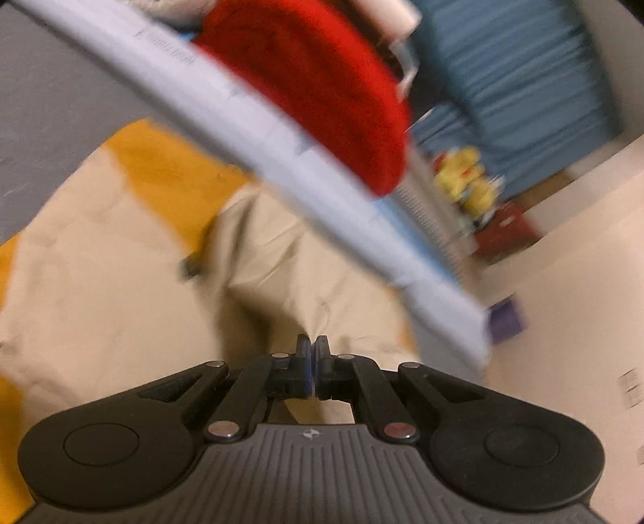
Range to the bright red fabric mass at (322,88)? Use cm. Answer: Measured from the camera, the bright red fabric mass at (322,88) is 49.8 cm away.
Range to the spot at pixel (479,302)? Use cm. Answer: Measured from the camera, the spot at pixel (479,302) is 143.3 cm away.
Range to the spot at pixel (381,69)? Use cm. Answer: Measured from the camera, the spot at pixel (381,69) is 53.7 cm away.
